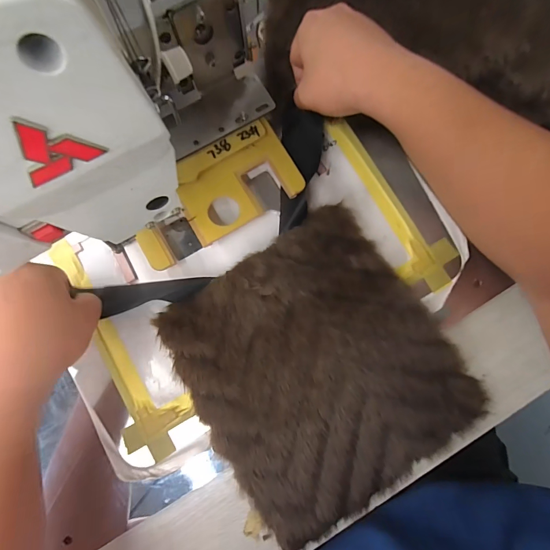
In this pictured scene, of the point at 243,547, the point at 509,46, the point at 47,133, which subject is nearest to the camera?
the point at 47,133

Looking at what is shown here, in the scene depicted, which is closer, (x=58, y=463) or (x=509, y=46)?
(x=509, y=46)

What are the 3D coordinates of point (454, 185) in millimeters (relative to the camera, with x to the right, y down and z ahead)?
(157, -78, 275)

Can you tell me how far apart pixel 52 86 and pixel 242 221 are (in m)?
0.221

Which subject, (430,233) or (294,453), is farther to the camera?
(430,233)

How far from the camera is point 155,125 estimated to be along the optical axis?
16.9 centimetres

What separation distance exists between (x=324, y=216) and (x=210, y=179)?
0.417ft

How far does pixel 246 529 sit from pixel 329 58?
0.444 metres

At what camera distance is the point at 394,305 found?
0.323m

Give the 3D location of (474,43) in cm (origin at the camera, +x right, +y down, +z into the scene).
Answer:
(18.3, -21.2, 28.8)

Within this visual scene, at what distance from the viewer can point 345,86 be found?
0.268 m

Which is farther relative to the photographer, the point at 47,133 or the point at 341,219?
the point at 341,219

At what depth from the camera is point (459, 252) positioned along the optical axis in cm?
34.3

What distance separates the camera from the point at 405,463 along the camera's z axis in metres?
0.318

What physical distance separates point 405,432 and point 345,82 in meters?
0.329

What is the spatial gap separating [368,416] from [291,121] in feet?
1.065

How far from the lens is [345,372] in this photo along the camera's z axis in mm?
315

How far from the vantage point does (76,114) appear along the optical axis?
5.56 inches

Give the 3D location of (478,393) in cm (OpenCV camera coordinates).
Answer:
(20.9, 12.2, 32.2)

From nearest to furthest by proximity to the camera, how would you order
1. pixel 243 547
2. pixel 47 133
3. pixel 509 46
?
1. pixel 47 133
2. pixel 509 46
3. pixel 243 547

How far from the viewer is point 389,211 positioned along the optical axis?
1.163ft

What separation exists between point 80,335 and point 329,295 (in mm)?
228

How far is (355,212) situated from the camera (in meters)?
0.355
